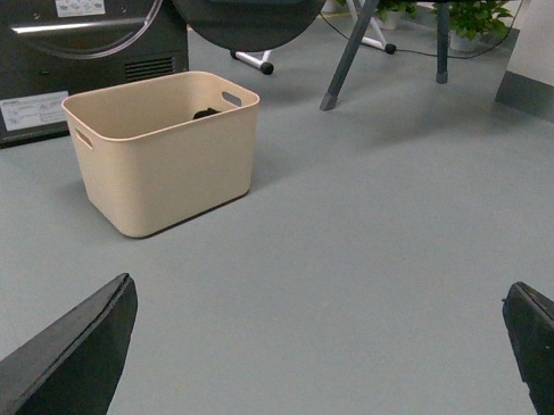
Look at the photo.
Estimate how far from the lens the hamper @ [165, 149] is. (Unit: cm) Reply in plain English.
That's 89.3 cm.

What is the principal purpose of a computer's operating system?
An operating system manages the computer's hardware and provides services for the programs that run on it.

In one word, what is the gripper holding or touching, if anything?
Nothing

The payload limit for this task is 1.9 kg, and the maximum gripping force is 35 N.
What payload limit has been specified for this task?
The specified payload limit is 1.9 kg.

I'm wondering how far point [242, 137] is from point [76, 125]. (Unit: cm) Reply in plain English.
It's about 34.4 cm.

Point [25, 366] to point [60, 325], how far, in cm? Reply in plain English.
It's about 1.1 cm.

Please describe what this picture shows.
The picture shows a grey floor with a beige basket standing beside a dark appliance, some furniture legs and green plants in the background, and two dark gripper fingers at the lower edges.

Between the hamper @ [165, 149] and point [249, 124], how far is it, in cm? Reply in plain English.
They're about 21.2 cm apart.

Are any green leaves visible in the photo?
Yes, green leaves are visible in the background.

